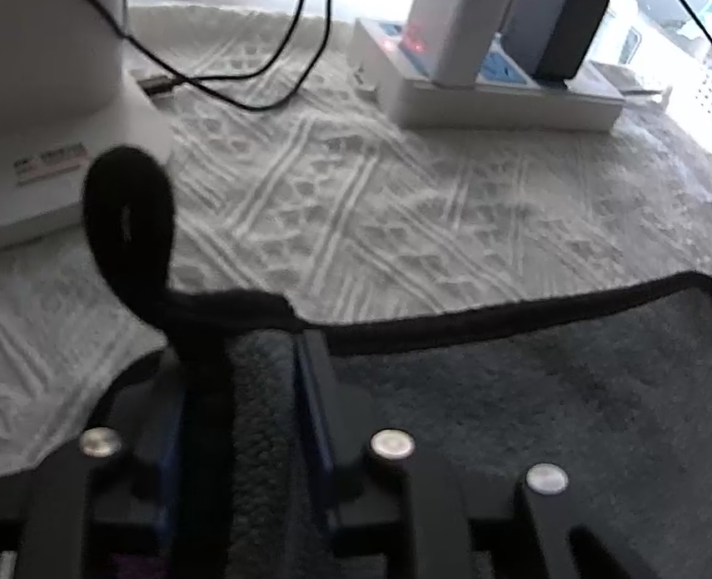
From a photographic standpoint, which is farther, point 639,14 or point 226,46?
point 639,14

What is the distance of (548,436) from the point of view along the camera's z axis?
158mm

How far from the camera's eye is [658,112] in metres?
0.389

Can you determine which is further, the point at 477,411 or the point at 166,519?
the point at 477,411

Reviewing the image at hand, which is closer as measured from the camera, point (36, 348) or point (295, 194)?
point (36, 348)

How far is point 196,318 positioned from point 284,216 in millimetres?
90

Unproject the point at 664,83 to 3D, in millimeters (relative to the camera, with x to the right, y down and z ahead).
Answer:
(340, -195, 438)

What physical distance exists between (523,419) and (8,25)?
0.215 m

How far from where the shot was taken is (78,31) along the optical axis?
143 mm

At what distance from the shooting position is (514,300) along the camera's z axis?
199 millimetres

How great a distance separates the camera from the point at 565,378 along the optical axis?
175 millimetres

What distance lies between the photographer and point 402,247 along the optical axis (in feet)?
0.645

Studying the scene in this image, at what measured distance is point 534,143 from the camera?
0.908ft

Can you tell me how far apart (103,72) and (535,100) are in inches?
9.01

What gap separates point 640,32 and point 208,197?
612 millimetres

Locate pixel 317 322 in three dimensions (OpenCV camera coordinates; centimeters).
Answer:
(-1.2, 1.1, 16.5)

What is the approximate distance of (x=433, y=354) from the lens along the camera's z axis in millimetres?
162

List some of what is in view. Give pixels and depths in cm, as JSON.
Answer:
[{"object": "dark grey towel", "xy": [561, 416], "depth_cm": 16.5}, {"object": "white textured tablecloth", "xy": [408, 216], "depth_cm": 20.9}]
